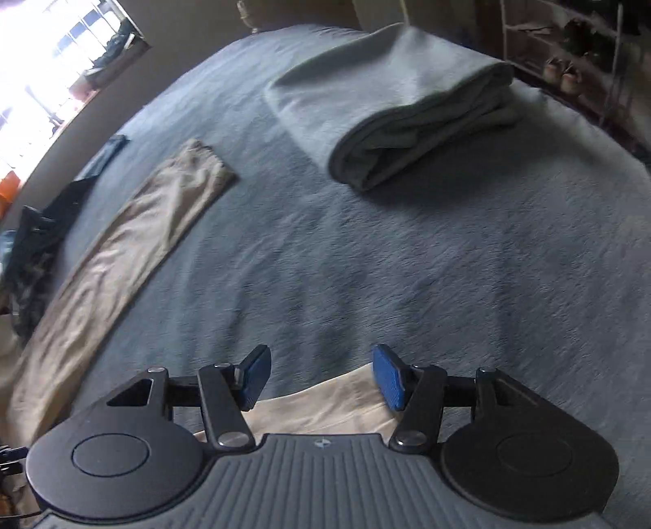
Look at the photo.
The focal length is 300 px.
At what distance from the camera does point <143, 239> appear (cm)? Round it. 35 centimeters
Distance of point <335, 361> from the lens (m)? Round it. 0.21 meters
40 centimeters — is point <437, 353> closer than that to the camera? yes
